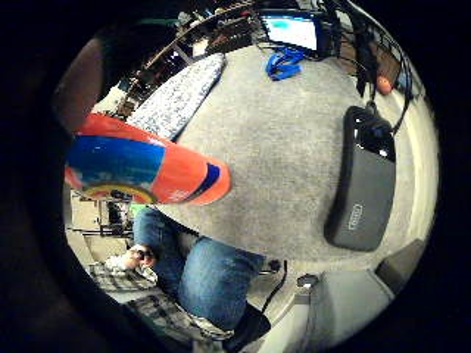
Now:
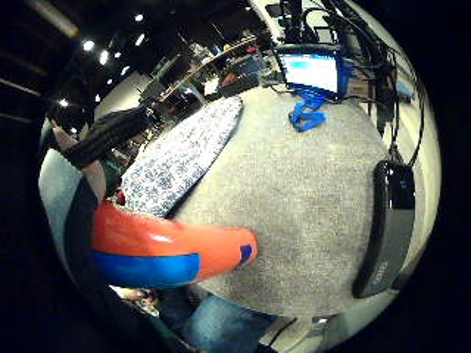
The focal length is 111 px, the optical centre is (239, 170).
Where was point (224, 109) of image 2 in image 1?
[206, 64]
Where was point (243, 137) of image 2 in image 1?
[224, 87]
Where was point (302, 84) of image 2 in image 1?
[281, 41]
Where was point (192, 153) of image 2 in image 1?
[176, 107]
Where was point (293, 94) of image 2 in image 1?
[275, 51]
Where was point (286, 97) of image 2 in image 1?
[267, 53]
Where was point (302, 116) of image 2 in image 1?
[278, 68]
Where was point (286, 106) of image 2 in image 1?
[265, 60]
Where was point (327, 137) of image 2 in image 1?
[300, 86]
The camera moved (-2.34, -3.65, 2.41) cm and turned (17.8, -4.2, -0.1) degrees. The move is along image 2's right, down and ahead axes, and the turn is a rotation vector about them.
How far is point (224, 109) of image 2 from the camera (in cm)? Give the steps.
Same point in image 1: (206, 64)
Lens distortion: too large to triangulate
Depth by eye ≈ 25.2 cm
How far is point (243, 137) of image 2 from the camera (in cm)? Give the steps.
Same point in image 1: (224, 87)
Lens distortion: too large to triangulate
Depth by eye ≈ 21.3 cm
